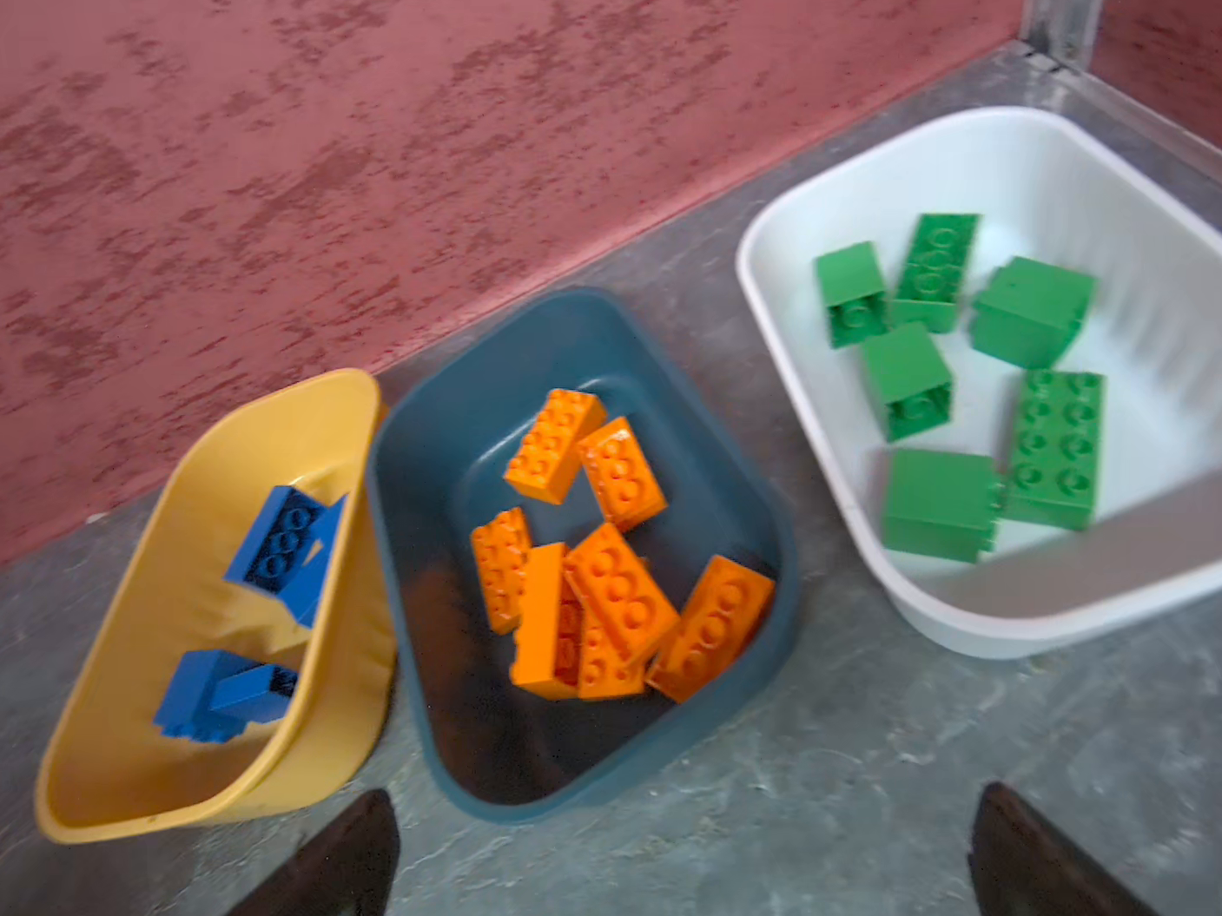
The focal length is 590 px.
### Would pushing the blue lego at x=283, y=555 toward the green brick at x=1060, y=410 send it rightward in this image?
yes

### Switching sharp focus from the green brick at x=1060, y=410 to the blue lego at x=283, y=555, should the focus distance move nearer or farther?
farther

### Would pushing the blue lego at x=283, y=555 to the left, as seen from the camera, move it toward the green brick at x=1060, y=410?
no

